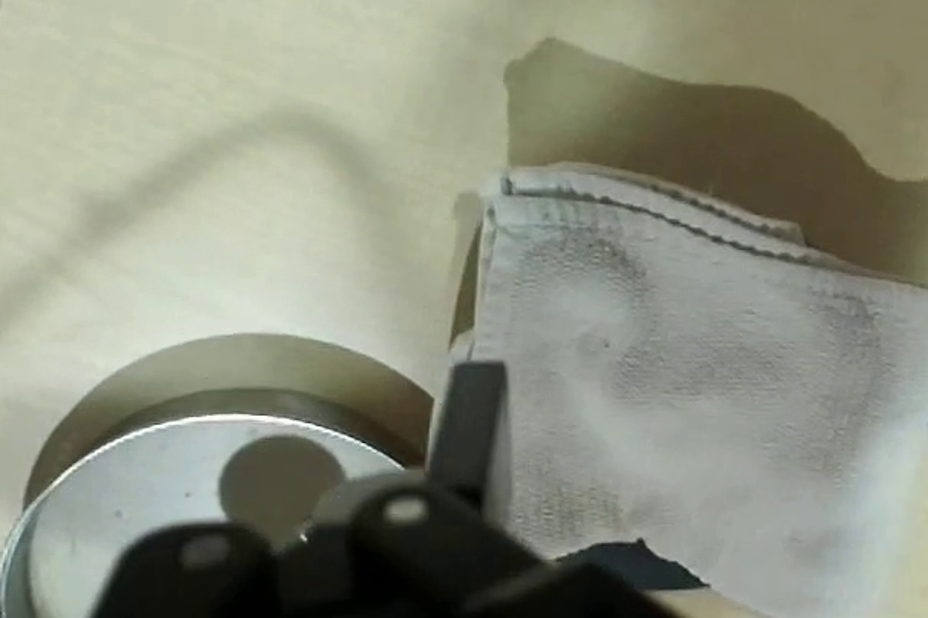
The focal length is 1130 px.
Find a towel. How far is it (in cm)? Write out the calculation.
Location: (720, 359)
Endpoints: (470, 332), (924, 458)
Span in the image = √((924 - 470)² + (458 - 332)²) = 471 px
Physical span ≈ 19.7 cm
Depth = focal length × physical span / span in the image = 1130 × 19.7 / 471 = 47.3 cm
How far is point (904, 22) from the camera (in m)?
0.470
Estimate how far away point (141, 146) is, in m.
0.448
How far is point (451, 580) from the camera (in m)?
0.104
